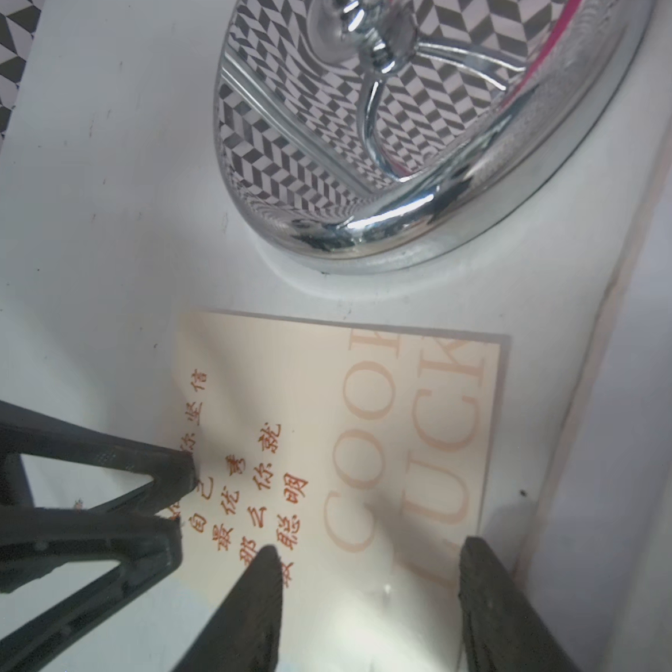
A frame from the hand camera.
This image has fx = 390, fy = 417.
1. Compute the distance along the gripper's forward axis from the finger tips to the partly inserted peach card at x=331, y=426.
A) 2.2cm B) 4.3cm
B)
